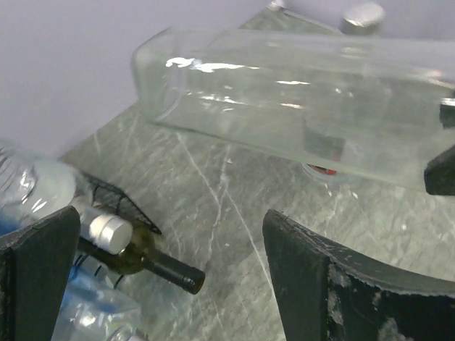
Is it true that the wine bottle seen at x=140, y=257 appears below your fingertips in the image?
yes
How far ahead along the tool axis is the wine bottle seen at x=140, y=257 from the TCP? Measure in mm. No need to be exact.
89
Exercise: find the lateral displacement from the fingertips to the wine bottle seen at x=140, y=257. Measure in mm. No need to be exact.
left 49
